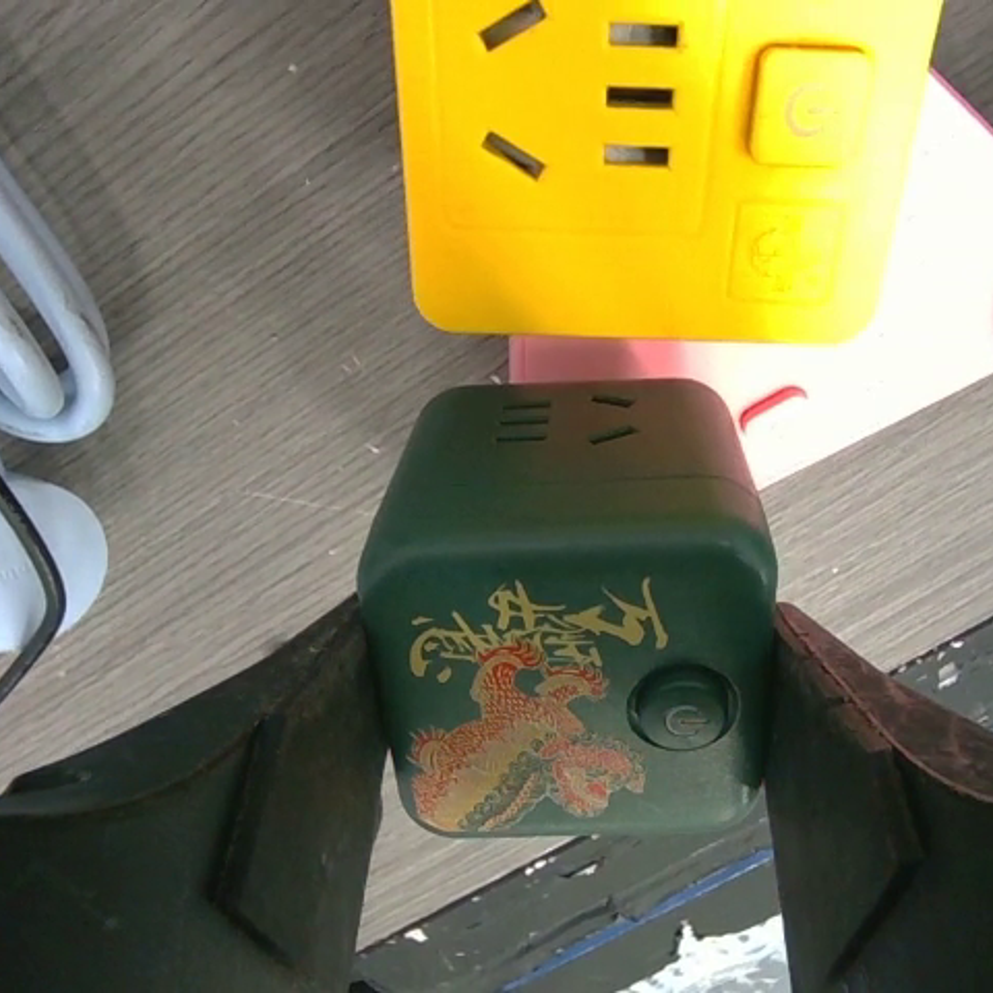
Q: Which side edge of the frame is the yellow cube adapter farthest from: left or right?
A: left
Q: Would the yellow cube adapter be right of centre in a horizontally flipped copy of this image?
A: no
